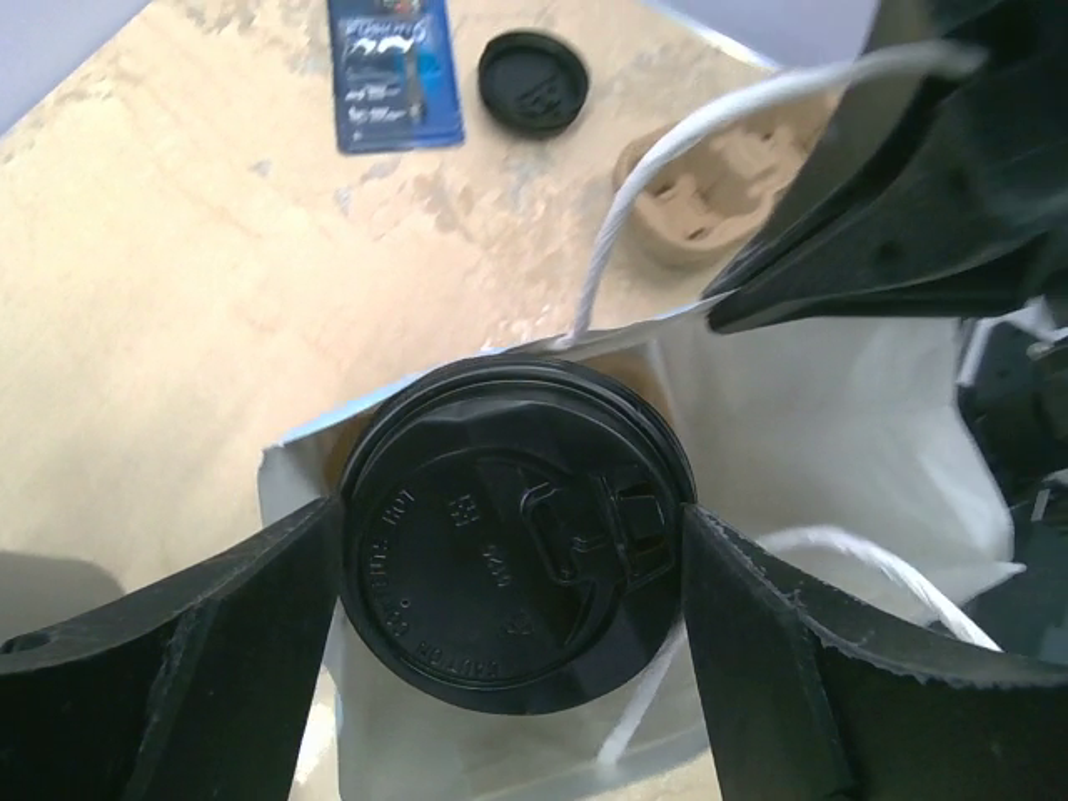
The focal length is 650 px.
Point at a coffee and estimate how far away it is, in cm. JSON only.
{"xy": [501, 534], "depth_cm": 14.8}
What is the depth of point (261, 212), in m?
0.501
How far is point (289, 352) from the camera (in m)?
0.469
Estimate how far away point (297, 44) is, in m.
0.554
